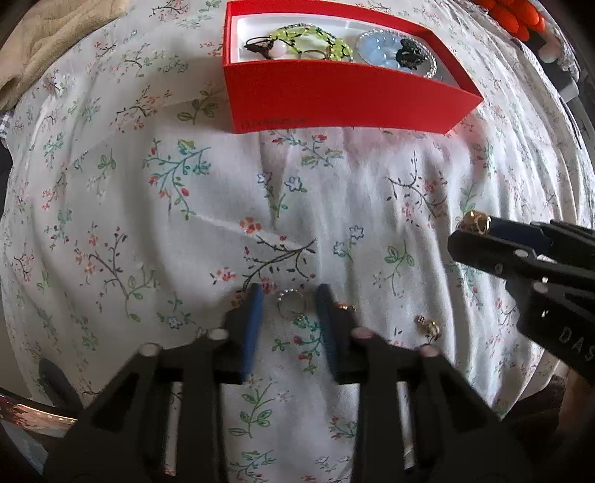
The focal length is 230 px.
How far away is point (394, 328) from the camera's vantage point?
0.12 meters

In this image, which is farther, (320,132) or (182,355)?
(320,132)

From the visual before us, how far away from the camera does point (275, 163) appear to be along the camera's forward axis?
130 mm

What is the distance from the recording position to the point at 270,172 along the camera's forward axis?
0.13m

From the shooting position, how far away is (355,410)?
0.11 m

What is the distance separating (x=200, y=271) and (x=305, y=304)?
6.0 centimetres

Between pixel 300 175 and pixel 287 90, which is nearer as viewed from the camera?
pixel 287 90

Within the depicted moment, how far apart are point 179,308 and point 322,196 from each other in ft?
0.34

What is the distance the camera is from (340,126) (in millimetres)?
141

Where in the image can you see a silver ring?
(292, 302)

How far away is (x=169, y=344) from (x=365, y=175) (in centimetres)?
15.7

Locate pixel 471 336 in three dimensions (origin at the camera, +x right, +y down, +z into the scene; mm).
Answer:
(138, 78, 117)

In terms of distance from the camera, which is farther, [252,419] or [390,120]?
[390,120]

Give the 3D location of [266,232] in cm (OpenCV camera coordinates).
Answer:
(-1.1, -0.1, 12.4)

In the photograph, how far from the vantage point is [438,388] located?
0.150 ft

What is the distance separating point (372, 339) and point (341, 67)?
12.1 centimetres

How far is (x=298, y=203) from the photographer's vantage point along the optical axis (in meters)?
0.13

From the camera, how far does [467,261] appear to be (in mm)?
95
